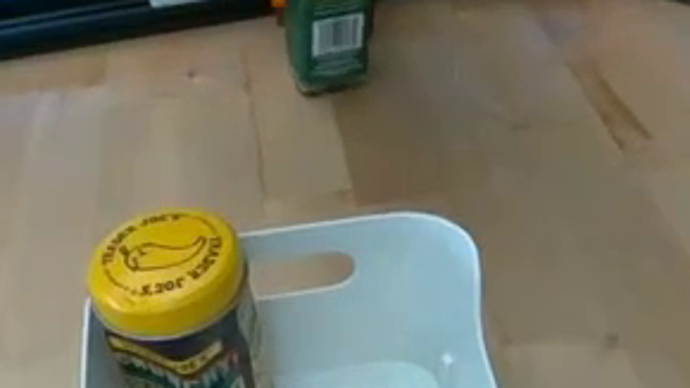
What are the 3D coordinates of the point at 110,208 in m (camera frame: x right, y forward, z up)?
(-0.130, 0.414, -0.007)

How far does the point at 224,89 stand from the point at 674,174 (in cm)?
25.7

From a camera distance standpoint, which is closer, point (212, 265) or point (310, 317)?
point (212, 265)

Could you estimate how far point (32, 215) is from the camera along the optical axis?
41.3cm

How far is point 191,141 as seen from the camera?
0.454 metres

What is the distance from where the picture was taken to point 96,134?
0.464 metres

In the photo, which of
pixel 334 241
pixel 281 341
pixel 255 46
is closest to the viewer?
pixel 334 241

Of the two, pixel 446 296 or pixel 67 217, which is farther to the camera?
pixel 67 217

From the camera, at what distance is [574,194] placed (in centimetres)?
41.0

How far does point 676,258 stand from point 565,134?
98 mm

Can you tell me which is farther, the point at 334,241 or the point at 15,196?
the point at 15,196

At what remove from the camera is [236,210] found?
1.341ft

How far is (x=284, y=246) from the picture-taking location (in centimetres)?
28.4

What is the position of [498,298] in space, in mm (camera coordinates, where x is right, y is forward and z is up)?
(68, 360, -48)

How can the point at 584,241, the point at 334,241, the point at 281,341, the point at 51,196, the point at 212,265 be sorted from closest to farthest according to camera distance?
1. the point at 212,265
2. the point at 334,241
3. the point at 281,341
4. the point at 584,241
5. the point at 51,196

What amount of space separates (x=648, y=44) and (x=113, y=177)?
327 millimetres

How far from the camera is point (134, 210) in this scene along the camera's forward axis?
1.352 ft

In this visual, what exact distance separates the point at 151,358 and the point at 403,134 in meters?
0.253

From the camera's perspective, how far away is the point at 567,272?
37.0 cm

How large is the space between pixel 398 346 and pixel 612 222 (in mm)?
134

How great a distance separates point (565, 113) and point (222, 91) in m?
0.201

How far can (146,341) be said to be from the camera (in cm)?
22.1

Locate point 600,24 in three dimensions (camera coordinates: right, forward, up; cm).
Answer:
(15.4, 52.1, 10.2)
